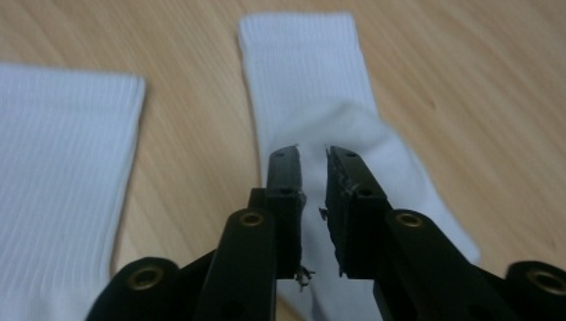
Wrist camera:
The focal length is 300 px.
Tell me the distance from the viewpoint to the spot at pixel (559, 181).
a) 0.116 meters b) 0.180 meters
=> b
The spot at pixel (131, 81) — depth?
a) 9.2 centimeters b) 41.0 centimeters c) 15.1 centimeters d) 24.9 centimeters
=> c
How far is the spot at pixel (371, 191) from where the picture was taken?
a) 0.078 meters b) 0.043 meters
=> a
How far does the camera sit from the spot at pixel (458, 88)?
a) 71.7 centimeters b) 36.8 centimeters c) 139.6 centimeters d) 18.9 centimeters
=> d
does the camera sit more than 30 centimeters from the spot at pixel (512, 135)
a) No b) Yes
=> a
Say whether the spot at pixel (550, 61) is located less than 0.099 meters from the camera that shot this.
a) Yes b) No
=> b
